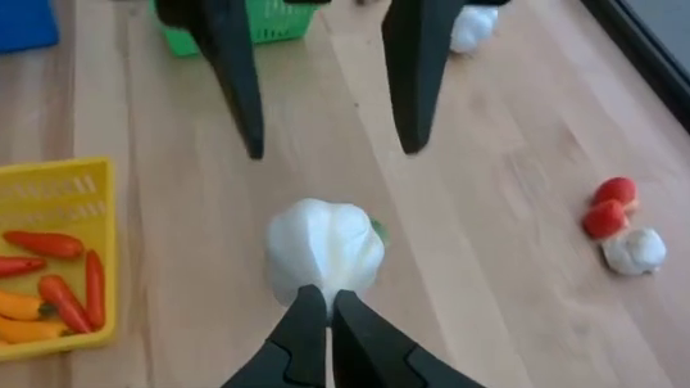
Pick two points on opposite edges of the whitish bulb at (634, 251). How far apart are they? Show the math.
Actual span ≈ 3.0 cm
Edges: (628, 232), (642, 273)
Span in pixels = √((642 - 628)² + (273 - 232)²) = 43 px
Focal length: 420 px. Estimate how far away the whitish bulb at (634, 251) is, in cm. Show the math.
Depth = focal length · actual span / span in pixels = 420 · 3.0 / 43 = 29.3 cm
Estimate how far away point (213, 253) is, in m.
0.291
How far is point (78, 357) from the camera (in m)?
0.253
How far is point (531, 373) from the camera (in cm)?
27.0
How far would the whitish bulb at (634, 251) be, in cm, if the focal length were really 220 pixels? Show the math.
Depth = focal length · actual span / span in pixels = 220 · 3.0 / 43 = 15.3 cm
